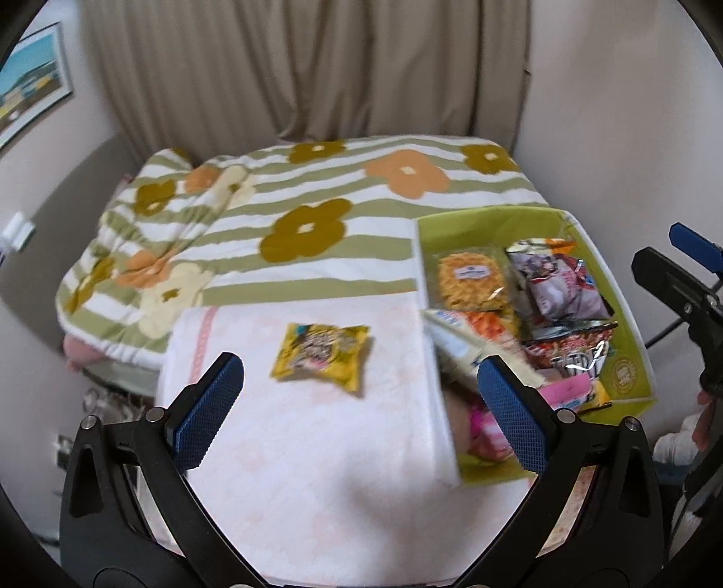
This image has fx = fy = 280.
Hey, which is nearer the camera, point (x=360, y=402) or point (x=290, y=142)? point (x=360, y=402)
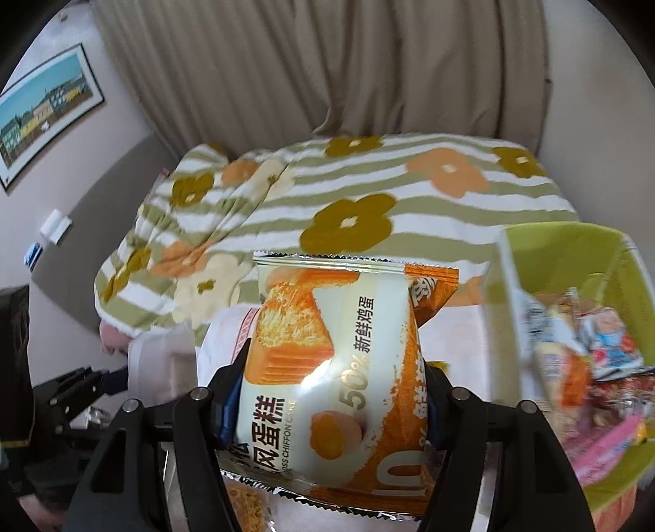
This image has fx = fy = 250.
Hey, which is nearer the camera, point (x=482, y=118) or point (x=448, y=241)? point (x=448, y=241)
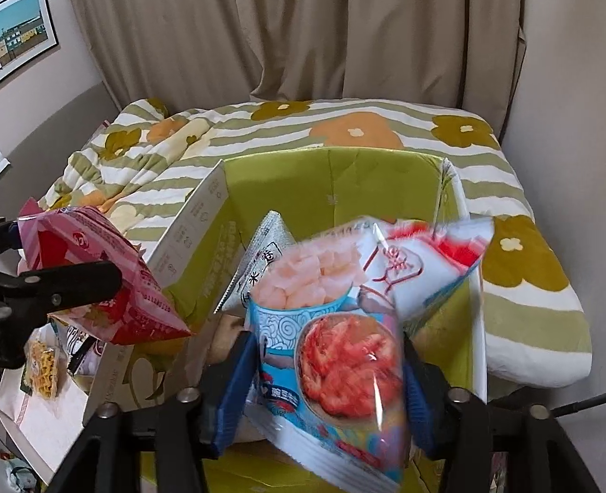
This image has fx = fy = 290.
Hey, which is nearer the camera, point (x=125, y=201) or point (x=367, y=70)? point (x=125, y=201)
